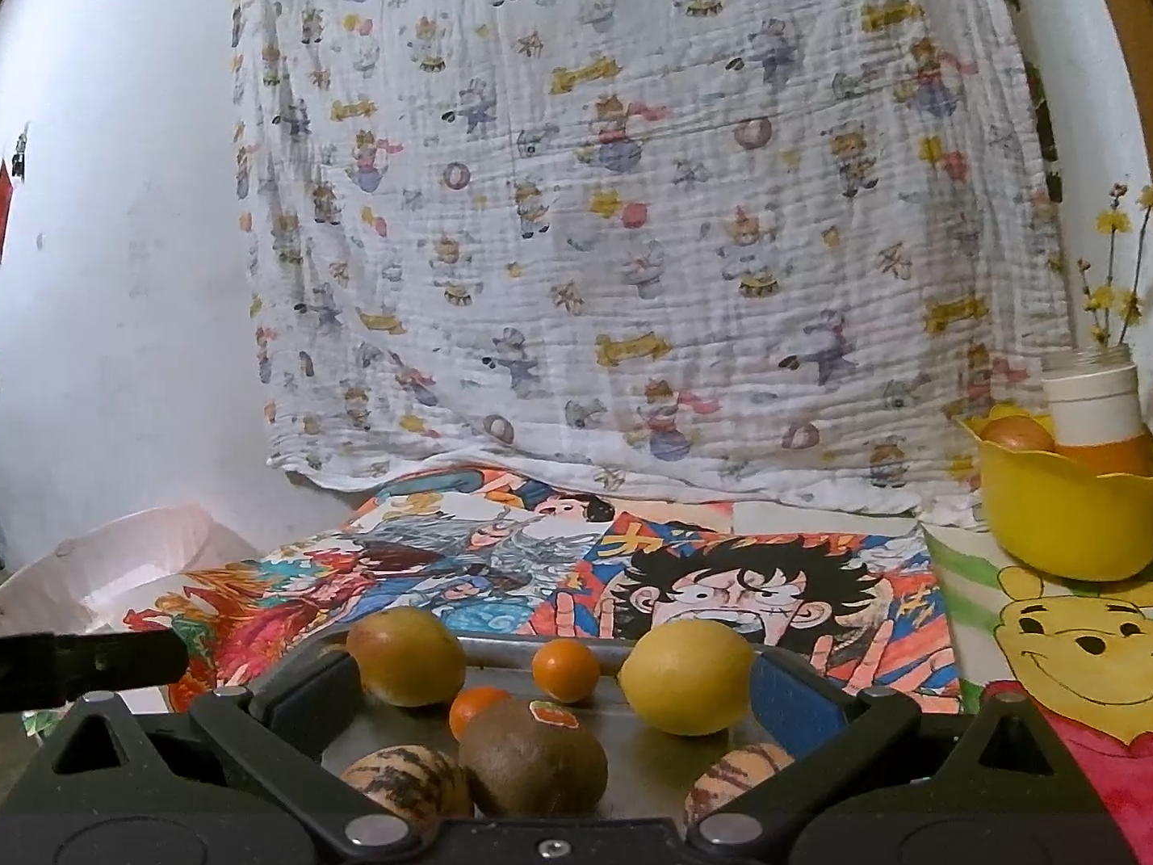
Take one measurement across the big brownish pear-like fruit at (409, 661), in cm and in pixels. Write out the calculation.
True size ≈ 5.5 cm
Endpoints: (387, 609), (429, 705)
Size in pixels = sqrt((429 - 387)^2 + (705 - 609)^2) = 105 px
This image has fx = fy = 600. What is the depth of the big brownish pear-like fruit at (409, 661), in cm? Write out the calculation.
Depth = focal length * true size / size in pixels = 600 * 5.5 / 105 = 31.4 cm
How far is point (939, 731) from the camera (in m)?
0.07
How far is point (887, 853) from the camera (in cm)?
4.5
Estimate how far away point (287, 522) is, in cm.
91.8
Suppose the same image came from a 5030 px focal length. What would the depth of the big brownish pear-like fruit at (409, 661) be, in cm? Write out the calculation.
Depth = focal length * true size / size in pixels = 5030 * 5.5 / 105 = 263.5 cm
